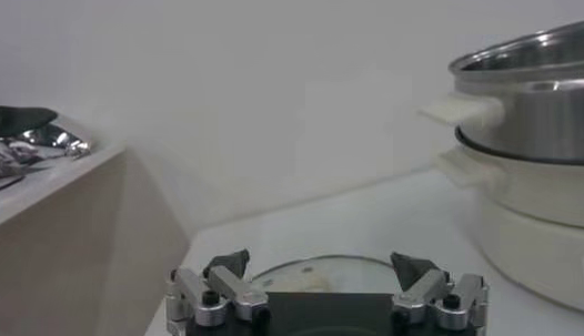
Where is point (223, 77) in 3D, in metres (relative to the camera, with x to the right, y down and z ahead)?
(-0.118, -0.157, 0.638)

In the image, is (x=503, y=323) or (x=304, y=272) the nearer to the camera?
(x=503, y=323)

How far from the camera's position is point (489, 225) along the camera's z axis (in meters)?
0.37

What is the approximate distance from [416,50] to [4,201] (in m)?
0.62

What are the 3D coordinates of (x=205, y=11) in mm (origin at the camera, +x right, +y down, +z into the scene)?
(-141, -257, 605)

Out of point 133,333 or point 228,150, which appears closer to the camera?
point 228,150

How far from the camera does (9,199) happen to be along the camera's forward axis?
438mm

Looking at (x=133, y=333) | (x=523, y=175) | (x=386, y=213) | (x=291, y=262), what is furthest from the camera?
(x=133, y=333)

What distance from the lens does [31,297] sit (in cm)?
78.6

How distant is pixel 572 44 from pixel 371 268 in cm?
36.1

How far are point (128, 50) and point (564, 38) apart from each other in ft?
2.10

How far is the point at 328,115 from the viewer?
2.147ft

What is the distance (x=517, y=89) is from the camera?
268 millimetres

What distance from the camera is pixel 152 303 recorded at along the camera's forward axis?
791 mm

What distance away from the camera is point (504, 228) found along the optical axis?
341 mm

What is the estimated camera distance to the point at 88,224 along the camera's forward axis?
0.73 metres

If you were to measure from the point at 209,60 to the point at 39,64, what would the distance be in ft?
0.96

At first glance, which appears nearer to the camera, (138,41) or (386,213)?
(386,213)

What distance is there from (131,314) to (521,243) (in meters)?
0.77

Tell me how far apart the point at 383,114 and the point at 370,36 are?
137 mm

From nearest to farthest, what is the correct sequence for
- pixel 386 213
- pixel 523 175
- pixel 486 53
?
1. pixel 523 175
2. pixel 486 53
3. pixel 386 213

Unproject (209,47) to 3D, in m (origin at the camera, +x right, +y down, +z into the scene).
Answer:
(-0.139, -0.204, 0.623)

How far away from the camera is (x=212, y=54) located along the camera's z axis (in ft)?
2.06
